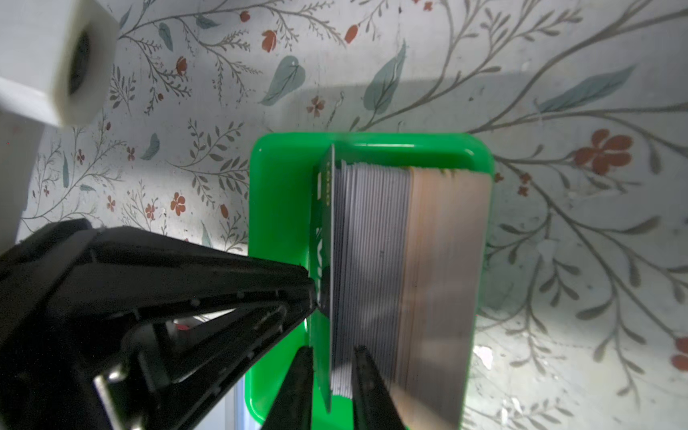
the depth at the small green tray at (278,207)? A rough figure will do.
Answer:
The estimated depth of the small green tray at (278,207) from the camera is 13 cm.
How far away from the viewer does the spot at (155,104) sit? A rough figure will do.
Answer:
The distance between the lens and the spot at (155,104) is 20 cm.
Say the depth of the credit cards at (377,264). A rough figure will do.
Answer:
The depth of the credit cards at (377,264) is 10 cm.
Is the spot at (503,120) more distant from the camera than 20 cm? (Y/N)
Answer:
N
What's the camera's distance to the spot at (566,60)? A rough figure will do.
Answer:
The range from the camera to the spot at (566,60) is 11 cm.
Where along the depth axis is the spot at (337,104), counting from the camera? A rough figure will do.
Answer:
From the viewpoint of this photo, the spot at (337,104) is 14 cm away.
